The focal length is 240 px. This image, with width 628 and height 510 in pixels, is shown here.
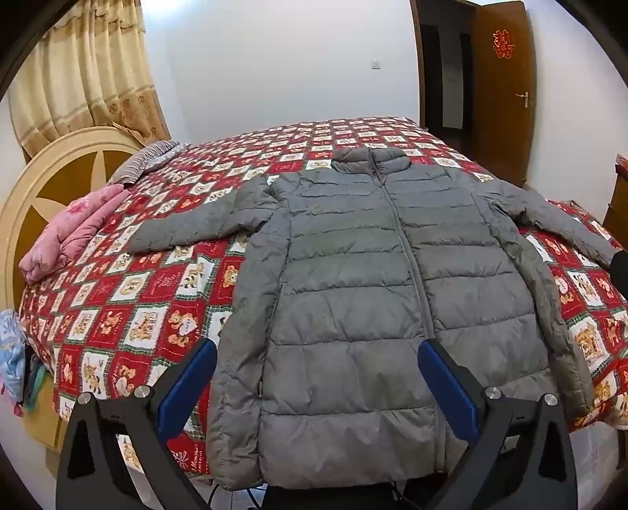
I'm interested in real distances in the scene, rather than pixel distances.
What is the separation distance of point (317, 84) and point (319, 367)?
247.1 centimetres

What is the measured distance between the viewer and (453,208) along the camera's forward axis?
378 mm

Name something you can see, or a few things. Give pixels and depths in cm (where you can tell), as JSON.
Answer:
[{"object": "cream headboard", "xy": [47, 184]}, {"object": "striped pillow", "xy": [135, 163], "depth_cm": 109.0}, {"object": "pink quilt", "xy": [75, 232]}, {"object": "grey quilted puffer jacket", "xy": [353, 298], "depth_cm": 27.6}]

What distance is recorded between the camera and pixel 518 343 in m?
0.20

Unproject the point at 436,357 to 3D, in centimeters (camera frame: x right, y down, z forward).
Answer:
(5.1, 3.7, 8.9)

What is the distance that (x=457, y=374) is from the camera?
0.246ft

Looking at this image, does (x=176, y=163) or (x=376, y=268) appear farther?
(x=176, y=163)

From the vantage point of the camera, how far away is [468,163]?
2.032ft

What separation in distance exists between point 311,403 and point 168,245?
42.1 centimetres

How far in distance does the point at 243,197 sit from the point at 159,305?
26.4cm

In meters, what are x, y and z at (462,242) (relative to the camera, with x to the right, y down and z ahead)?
(0.214, -0.041, 0.308)

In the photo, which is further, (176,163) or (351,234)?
(176,163)

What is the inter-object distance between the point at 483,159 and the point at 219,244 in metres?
3.02

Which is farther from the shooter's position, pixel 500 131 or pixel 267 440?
pixel 500 131

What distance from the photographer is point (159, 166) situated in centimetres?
117.5

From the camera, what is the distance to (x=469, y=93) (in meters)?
2.62

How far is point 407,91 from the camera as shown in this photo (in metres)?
1.81

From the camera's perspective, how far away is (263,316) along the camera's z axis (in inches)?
10.36
